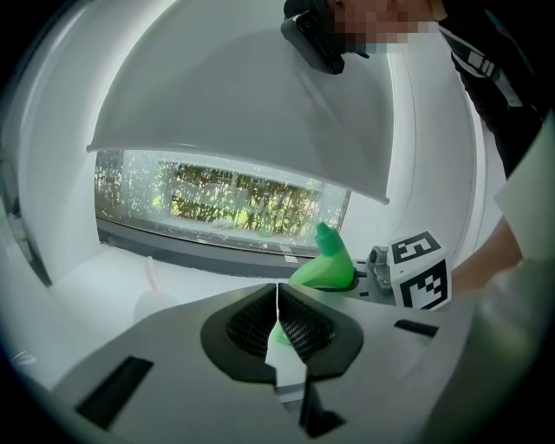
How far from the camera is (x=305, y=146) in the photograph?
231mm

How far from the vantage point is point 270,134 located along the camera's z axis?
21.5 cm

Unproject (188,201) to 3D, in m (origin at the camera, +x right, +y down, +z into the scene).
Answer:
(-0.392, -0.087, 0.507)

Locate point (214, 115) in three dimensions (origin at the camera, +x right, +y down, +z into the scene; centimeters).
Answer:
(-11.7, -19.5, 18.9)

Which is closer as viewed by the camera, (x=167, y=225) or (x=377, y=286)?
(x=377, y=286)

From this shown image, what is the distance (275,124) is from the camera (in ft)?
0.696

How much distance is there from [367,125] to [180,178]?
0.684 m

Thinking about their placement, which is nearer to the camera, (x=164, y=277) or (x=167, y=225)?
(x=164, y=277)

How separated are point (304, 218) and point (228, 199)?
0.349 m

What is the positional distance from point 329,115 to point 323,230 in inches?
9.89

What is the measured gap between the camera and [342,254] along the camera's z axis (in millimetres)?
146

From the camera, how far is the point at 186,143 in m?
0.190

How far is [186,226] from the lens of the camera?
497 mm

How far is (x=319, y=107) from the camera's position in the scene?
8.54 inches

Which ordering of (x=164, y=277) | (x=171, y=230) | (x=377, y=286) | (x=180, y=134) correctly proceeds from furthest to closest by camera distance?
(x=171, y=230), (x=164, y=277), (x=180, y=134), (x=377, y=286)

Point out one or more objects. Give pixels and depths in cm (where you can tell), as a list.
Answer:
- bottle [329,264]: 14.3 cm
- white ledge [105,278]
- wide window [235,195]

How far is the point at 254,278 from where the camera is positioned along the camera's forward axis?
392mm

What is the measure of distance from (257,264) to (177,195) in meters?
0.469
